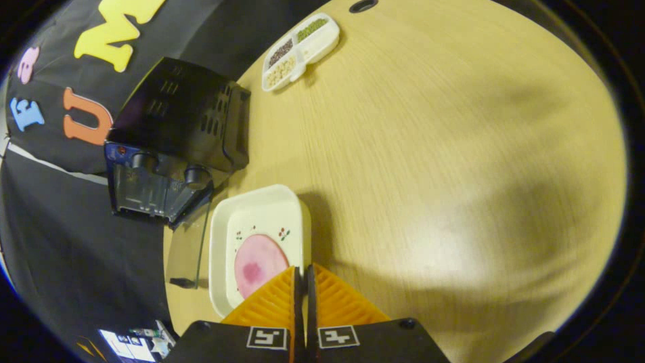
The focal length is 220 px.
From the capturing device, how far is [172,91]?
0.823 feet

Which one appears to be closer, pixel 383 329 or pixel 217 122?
pixel 383 329

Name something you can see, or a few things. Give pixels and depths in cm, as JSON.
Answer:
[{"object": "white square plate", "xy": [258, 219], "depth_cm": 20.4}, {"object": "oven", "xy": [177, 130], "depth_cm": 23.5}]

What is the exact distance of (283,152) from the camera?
0.827 feet

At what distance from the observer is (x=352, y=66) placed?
8.27 inches

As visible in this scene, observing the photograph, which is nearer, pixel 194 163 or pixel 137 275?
pixel 194 163

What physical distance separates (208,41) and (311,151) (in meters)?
0.528

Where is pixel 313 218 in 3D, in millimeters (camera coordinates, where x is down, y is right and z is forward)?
(38, -8, 194)

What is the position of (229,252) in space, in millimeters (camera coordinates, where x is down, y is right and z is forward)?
(90, -101, 215)

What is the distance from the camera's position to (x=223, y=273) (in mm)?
204

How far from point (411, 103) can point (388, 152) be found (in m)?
0.050

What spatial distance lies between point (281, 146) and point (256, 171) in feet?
0.192

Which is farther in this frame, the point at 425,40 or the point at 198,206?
the point at 198,206

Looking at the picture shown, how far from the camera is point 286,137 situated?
25.7cm

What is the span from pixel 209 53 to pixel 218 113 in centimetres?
35.2

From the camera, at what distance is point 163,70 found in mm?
252

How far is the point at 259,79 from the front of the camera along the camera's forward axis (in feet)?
1.253

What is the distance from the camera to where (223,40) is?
0.426m
